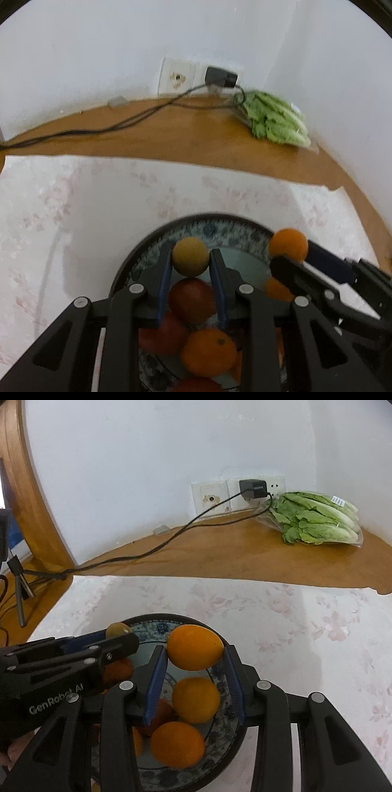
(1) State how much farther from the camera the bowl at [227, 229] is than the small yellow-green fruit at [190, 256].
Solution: Around 5.6 centimetres
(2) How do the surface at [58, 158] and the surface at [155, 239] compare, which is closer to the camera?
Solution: The surface at [155, 239]
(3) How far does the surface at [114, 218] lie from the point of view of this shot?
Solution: Around 15.2 centimetres
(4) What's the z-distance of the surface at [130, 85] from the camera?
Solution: Around 30.0 centimetres
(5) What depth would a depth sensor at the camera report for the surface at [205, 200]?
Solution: Around 19.5 centimetres
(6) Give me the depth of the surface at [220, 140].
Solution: Around 29.9 centimetres
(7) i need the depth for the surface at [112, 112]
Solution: Around 28.4 centimetres
